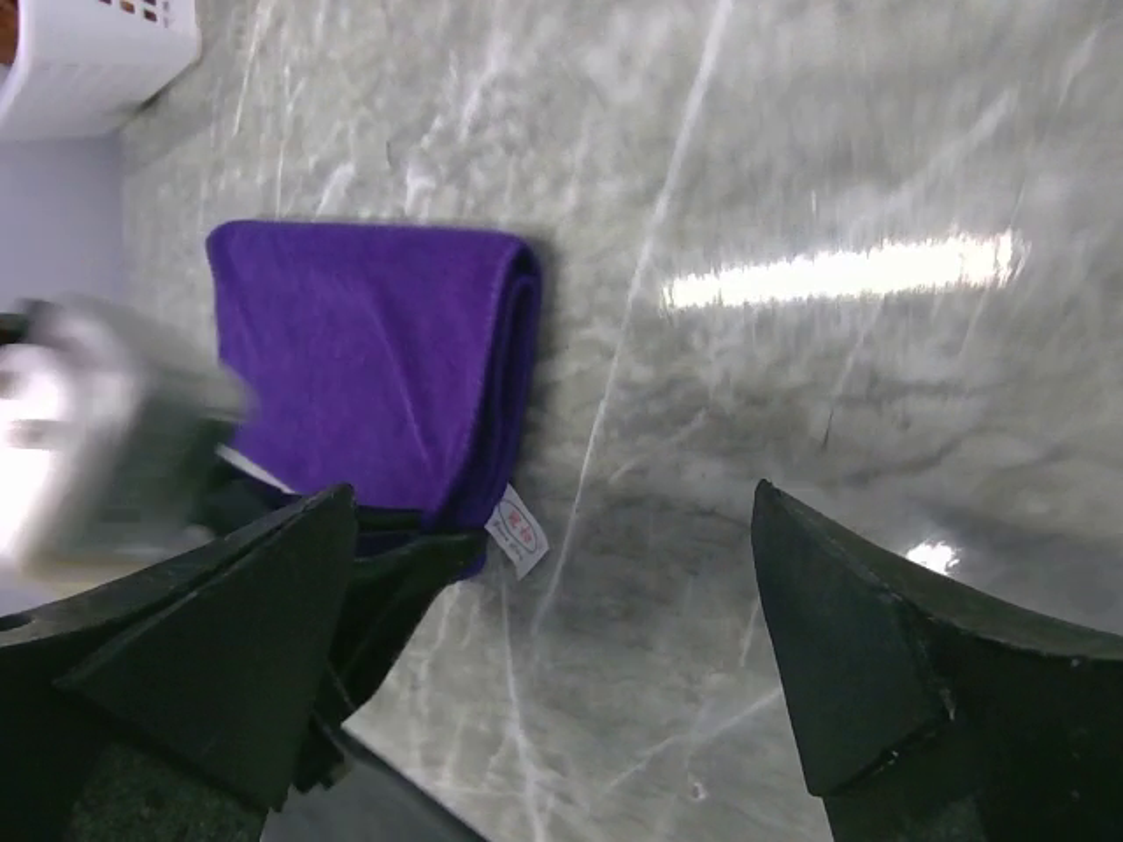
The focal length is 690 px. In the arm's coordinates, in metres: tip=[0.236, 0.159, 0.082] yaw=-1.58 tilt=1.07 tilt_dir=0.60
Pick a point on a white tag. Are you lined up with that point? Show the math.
White tag: at (513, 525)
Where the gripper would land if lowered vertically: (742, 469)
Error right in the picture ≈ -0.103 m
Error up in the picture ≈ -0.033 m
Picture right, in the arm's axes = (cos(yaw), sin(yaw)) = (cos(-1.58), sin(-1.58)) = (-0.009, -1.000)
Picture up, in the arm's axes = (-sin(yaw), cos(yaw)) = (1.000, -0.009)
Move = error right × picture right + error up × picture up = -0.103 × (-0.009, -1.000) + (-0.033) × (1.000, -0.009) = (-0.032, 0.103) m
New position = tip + move = (0.236, 0.159) + (-0.032, 0.103) = (0.204, 0.262) m
Distance to move = √((-0.032)² + 0.103²) = 0.108 m
Lined up (within 0.02 m)? 0.108 ≥ 0.02, so no
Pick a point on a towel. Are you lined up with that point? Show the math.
Towel: at (379, 341)
Where the gripper would land if lowered vertically: (742, 469)
Error right in the picture ≈ -0.173 m
Error up in the picture ≈ 0.041 m
Picture right, in the arm's axes = (cos(yaw), sin(yaw)) = (cos(-1.58), sin(-1.58)) = (-0.009, -1.000)
Picture up, in the arm's axes = (-sin(yaw), cos(yaw)) = (1.000, -0.009)
Move = error right × picture right + error up × picture up = -0.173 × (-0.009, -1.000) + 0.041 × (1.000, -0.009) = (0.043, 0.173) m
New position = tip + move = (0.236, 0.159) + (0.043, 0.173) = (0.279, 0.332) m
Distance to move = √(0.043² + 0.173²) = 0.178 m
Lined up (within 0.02 m)? 0.178 ≥ 0.02, so no
